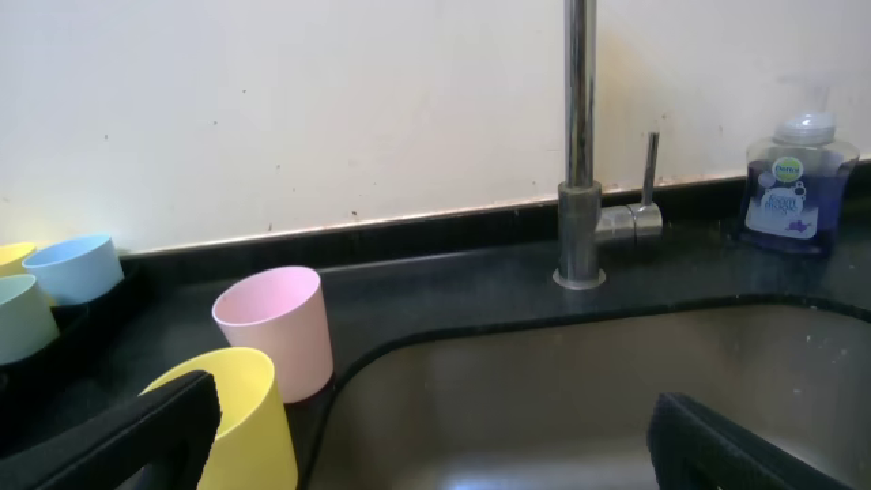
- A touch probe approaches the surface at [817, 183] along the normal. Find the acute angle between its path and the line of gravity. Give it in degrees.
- 83 deg.
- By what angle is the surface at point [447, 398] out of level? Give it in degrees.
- 83 deg.
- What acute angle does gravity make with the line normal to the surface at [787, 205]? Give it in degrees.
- 87 deg.
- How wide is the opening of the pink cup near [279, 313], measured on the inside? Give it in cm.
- 7 cm.
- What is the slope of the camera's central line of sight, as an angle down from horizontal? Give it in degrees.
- 26 deg.
